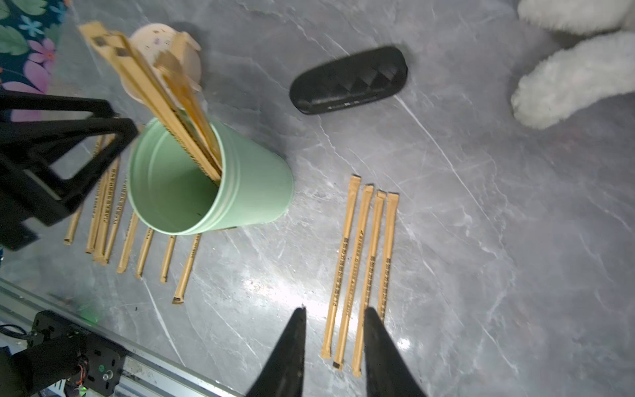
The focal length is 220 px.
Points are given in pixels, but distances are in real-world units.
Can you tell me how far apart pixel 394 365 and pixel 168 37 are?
19.65 inches

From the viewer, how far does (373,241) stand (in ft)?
1.004

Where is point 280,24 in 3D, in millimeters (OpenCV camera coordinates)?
(-75, -254, 359)

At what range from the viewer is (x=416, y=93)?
0.311m

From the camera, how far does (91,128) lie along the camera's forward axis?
16.5 cm

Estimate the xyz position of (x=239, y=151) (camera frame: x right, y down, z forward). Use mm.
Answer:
(-80, -35, 203)

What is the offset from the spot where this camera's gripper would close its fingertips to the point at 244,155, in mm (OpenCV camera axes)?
(-79, -84, 115)

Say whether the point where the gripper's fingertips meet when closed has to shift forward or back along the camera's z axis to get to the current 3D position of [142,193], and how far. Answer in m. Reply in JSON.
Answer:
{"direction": "forward", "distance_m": 0.112}

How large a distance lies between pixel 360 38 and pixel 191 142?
0.276 meters

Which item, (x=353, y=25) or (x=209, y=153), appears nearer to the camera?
(x=209, y=153)

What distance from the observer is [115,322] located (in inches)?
15.16

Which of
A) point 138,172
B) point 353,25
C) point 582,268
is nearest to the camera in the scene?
point 138,172

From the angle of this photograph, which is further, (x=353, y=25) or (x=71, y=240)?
(x=71, y=240)

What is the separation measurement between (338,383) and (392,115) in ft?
1.168

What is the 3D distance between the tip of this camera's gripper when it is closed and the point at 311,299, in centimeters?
24.6

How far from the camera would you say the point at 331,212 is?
12.75 inches

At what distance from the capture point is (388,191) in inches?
12.22

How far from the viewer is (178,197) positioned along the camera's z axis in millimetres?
244

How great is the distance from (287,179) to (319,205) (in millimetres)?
58

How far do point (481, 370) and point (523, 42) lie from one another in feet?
1.294

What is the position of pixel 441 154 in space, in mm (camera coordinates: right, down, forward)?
(153, -48, 300)

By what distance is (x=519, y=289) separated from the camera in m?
0.273

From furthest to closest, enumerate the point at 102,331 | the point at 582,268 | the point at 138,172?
the point at 102,331
the point at 582,268
the point at 138,172

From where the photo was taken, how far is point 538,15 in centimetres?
27.0

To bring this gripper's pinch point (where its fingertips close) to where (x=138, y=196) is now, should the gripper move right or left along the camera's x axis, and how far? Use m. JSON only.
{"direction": "left", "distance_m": 0.174}

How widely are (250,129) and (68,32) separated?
1.521 ft

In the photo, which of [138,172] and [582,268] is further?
[582,268]
